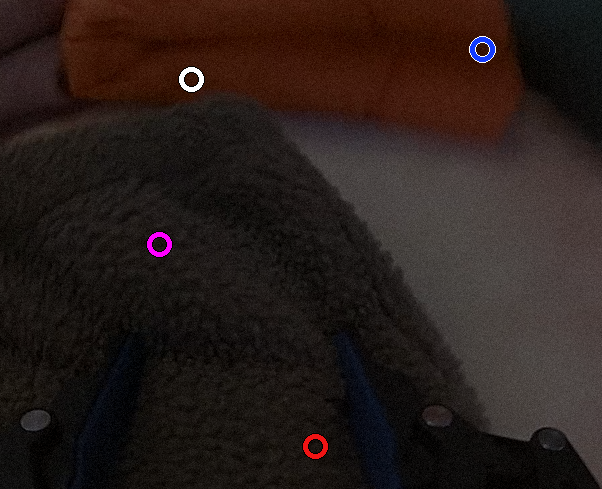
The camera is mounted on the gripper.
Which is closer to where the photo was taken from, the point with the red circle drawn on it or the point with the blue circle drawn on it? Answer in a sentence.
Of the point with the red circle drawn on it and the point with the blue circle drawn on it, the camera is closer to the point with the red circle drawn on it.

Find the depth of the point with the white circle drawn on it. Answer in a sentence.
From where the picture was taken, the point with the white circle drawn on it is about 16.6 cm away.

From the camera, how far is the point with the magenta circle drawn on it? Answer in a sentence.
Seen from the camera, the point with the magenta circle drawn on it lies at a depth of 9.5 cm.

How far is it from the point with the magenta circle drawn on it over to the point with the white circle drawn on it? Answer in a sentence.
Between the point with the magenta circle drawn on it and the point with the white circle drawn on it, the distance is 10.2 cm.

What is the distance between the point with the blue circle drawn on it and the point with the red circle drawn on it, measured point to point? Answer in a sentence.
The point with the red circle drawn on it lies at a distance from the point with the blue circle drawn on it of about 16.9 cm.

